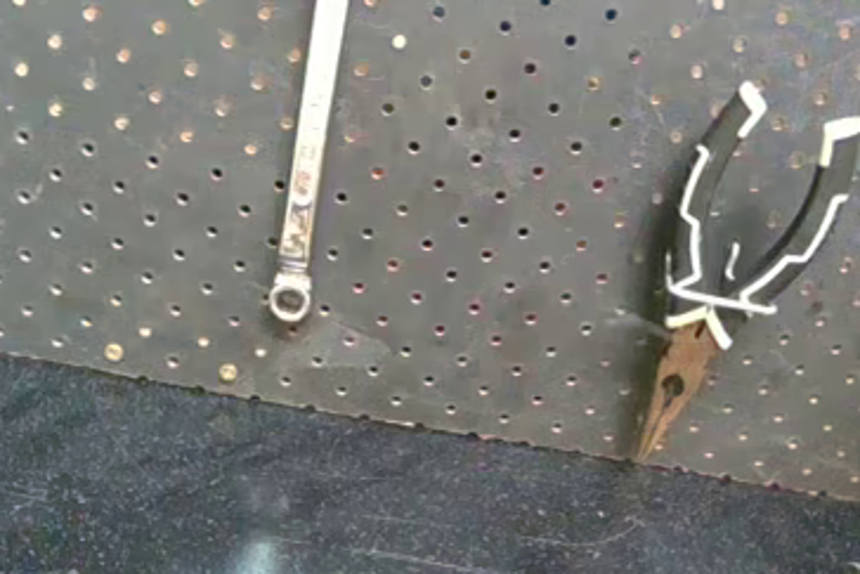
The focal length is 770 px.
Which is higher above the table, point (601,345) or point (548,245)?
point (548,245)
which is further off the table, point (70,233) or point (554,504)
point (70,233)
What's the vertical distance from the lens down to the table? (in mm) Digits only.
228
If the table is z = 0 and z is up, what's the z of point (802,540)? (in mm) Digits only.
0
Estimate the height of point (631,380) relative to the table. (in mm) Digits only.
44
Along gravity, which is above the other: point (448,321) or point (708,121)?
point (708,121)
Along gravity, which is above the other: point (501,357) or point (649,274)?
point (649,274)
